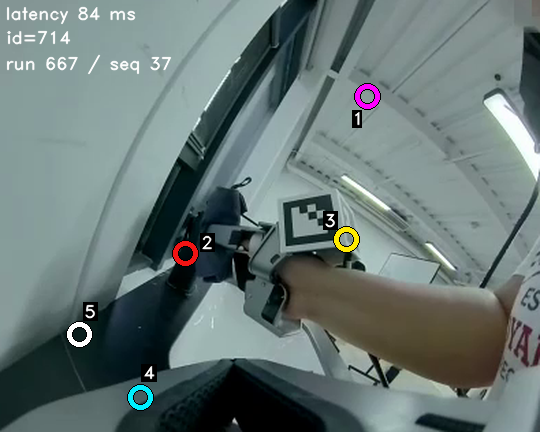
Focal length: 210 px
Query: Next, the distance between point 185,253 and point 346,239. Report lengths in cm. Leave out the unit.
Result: 26.9
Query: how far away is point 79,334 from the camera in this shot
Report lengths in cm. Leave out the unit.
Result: 12.5
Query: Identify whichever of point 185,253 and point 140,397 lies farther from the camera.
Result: point 185,253
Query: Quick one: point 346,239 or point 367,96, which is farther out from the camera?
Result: point 367,96
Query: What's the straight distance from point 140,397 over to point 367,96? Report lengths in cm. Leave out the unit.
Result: 279.6
